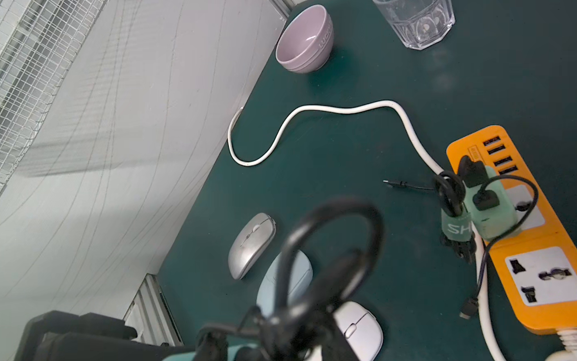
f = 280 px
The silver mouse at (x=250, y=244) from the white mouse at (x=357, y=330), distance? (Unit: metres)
0.203

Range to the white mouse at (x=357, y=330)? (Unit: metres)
0.290

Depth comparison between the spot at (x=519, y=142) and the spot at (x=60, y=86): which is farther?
spot at (x=60, y=86)

